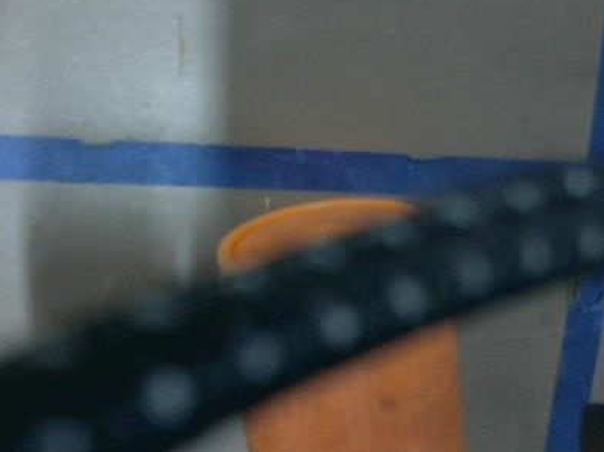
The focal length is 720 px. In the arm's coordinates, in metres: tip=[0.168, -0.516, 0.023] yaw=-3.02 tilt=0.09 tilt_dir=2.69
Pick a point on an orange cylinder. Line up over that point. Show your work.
Orange cylinder: pixel (358, 398)
Where the gripper would land: (355, 424)
Gap right in the picture ≈ -0.001 m
Gap up in the picture ≈ 0.012 m
Picture right, in the arm's axes = (cos(yaw), sin(yaw)) = (cos(-3.02), sin(-3.02)) = (-0.993, -0.121)
Picture up, in the arm's axes = (-sin(yaw), cos(yaw)) = (0.121, -0.993)
Move = gap right · picture right + gap up · picture up = -0.001 · (-0.993, -0.121) + 0.012 · (0.121, -0.993) = (0.002, -0.012) m
Goal = tip + move = (0.168, -0.516) + (0.002, -0.012) = (0.170, -0.528) m
Length of the move = √(0.002² + (-0.012)²) = 0.012 m
Lined up before the move (within 0.02 m)? 0.012 < 0.02, so yes
